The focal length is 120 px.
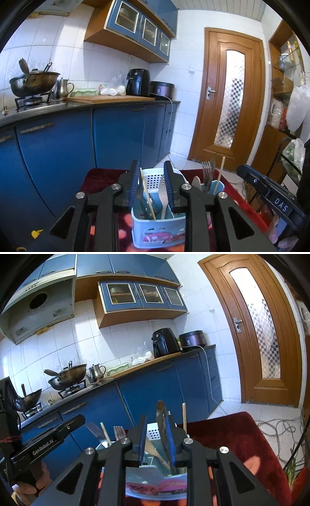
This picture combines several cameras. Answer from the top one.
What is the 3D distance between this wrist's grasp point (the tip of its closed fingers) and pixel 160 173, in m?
0.24

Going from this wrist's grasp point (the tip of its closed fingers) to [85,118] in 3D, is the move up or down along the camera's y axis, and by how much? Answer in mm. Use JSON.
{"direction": "up", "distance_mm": 100}

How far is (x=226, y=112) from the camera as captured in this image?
1287 millimetres

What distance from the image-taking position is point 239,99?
3.807ft

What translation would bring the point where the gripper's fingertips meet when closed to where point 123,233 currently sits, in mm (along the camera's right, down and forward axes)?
(-68, 204, 72)

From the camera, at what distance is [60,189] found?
16.07 inches

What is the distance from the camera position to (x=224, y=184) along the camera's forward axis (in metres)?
0.40

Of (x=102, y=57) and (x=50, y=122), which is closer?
(x=50, y=122)

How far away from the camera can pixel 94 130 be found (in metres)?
0.56

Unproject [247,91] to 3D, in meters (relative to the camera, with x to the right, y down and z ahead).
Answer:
(1.171, -0.501, 1.068)

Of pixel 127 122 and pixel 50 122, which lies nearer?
pixel 50 122

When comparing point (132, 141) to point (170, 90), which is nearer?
point (132, 141)

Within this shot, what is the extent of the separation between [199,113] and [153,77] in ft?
2.76

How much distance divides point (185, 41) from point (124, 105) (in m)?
1.40

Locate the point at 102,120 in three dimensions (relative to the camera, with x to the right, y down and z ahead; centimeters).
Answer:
(-26.4, -6.4, 58.3)

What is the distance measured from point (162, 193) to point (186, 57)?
5.455 ft

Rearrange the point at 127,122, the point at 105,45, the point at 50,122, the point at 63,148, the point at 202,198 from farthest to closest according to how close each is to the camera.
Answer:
the point at 105,45 → the point at 127,122 → the point at 63,148 → the point at 50,122 → the point at 202,198

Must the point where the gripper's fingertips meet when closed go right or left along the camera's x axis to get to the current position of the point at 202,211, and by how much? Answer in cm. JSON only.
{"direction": "right", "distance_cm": 2.9}

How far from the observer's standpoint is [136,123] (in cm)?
86.1

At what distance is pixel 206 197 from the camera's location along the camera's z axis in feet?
0.23

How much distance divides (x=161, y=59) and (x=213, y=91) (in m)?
0.78

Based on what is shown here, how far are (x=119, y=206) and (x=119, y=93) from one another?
3.224 feet

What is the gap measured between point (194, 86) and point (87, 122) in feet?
4.45

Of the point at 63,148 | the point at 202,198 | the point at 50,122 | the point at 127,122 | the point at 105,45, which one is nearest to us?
the point at 202,198

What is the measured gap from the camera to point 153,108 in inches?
40.05

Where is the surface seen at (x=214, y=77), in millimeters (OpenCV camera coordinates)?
(775, -691, 1243)

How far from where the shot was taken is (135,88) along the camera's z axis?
107.2 cm
